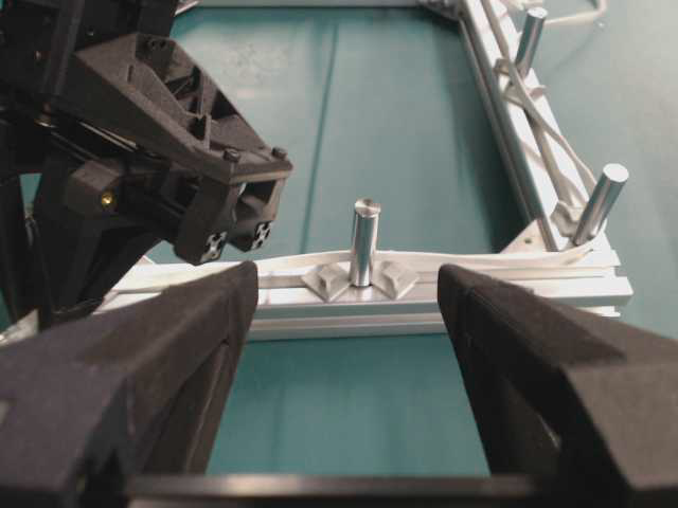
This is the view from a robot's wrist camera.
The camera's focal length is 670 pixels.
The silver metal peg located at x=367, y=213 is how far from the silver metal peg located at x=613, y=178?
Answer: 122 millimeters.
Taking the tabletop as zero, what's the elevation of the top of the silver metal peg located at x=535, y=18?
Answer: 83 millimeters.
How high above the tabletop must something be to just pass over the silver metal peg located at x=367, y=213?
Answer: 83 millimeters.
